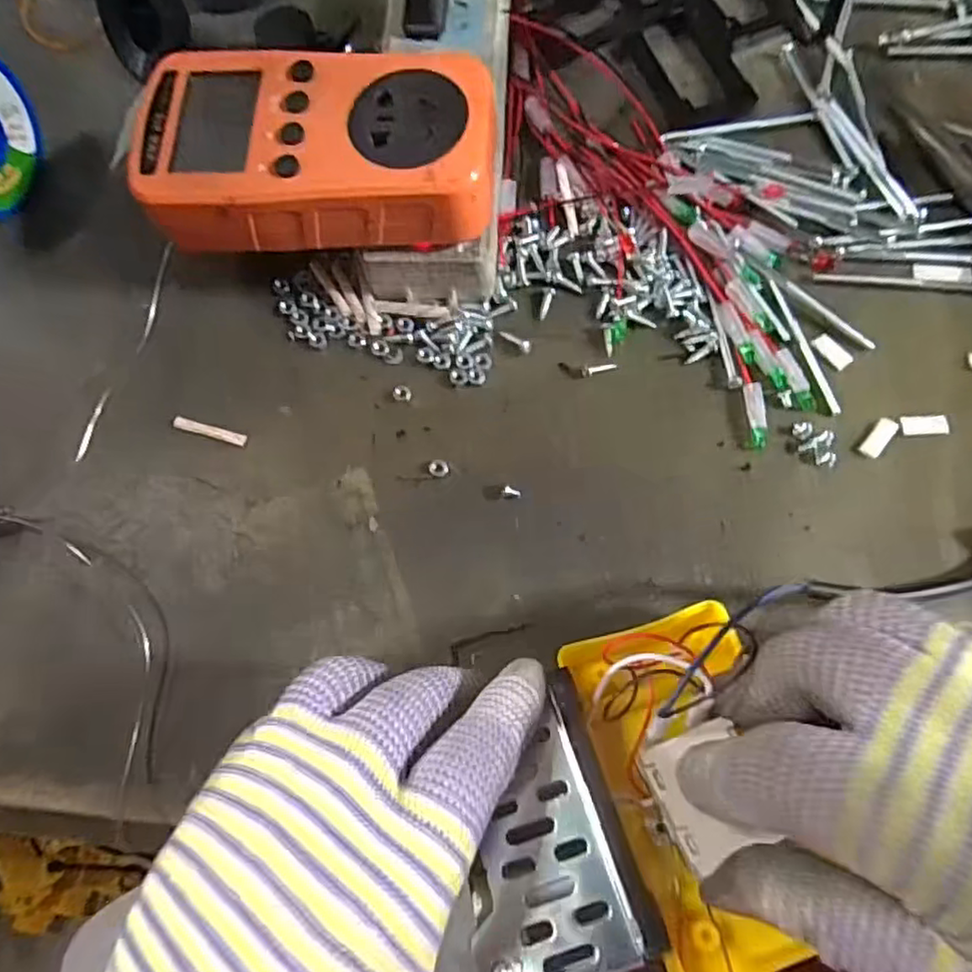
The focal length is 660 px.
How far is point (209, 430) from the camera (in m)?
0.27
